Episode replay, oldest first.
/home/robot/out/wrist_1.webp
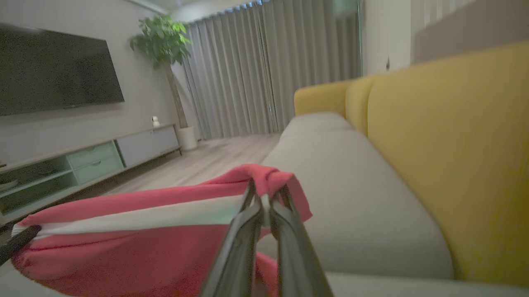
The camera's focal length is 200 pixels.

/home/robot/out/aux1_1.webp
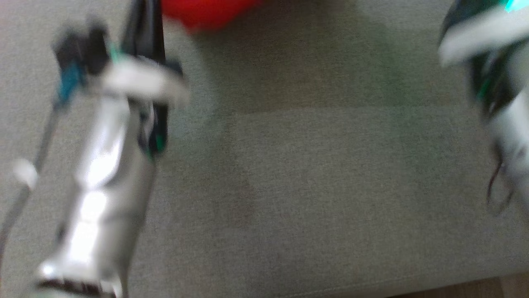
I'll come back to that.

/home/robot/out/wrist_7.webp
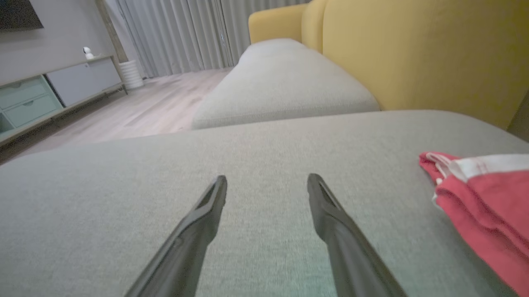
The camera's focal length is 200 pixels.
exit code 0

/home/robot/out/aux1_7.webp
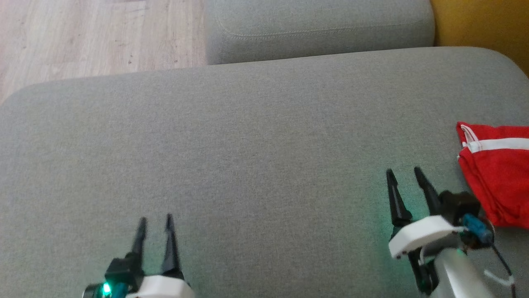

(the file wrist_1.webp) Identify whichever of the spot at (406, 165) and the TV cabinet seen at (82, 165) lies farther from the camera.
The TV cabinet seen at (82, 165)
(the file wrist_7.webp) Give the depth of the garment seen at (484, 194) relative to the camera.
~13 centimeters
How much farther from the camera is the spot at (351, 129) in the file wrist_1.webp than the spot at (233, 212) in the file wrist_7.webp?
119 centimeters
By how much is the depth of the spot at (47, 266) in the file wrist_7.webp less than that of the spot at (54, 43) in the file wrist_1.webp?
163 centimeters
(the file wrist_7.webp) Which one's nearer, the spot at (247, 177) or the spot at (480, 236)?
The spot at (480, 236)
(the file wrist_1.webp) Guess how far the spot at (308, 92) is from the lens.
~258 centimeters
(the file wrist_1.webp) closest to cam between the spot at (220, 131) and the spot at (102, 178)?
The spot at (102, 178)
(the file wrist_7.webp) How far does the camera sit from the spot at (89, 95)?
~211 centimeters
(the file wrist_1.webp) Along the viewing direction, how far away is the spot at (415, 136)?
~59 centimeters
